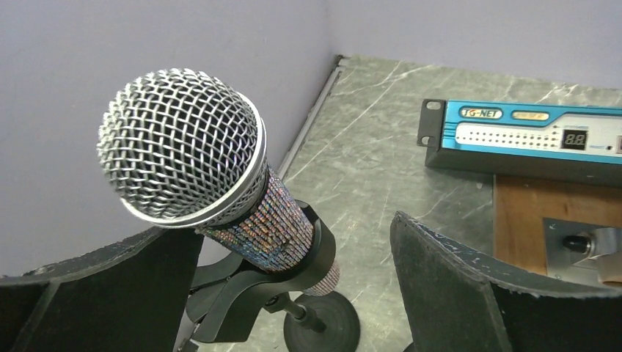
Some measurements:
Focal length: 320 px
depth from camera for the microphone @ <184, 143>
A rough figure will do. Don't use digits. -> Eighty-nine millimetres
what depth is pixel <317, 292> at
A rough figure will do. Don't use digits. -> Two hundred forty-five millimetres
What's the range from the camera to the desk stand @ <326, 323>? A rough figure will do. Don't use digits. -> Four hundred forty-six millimetres
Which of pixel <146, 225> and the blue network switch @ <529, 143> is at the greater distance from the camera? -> Pixel <146, 225>
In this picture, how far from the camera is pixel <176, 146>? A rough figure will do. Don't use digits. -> Eighty-nine millimetres
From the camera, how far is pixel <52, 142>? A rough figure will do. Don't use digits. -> Two hundred seventy-one millimetres
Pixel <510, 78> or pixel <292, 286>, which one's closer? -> Pixel <292, 286>
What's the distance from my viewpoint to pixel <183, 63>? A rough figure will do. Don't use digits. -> Three hundred seventy-four millimetres
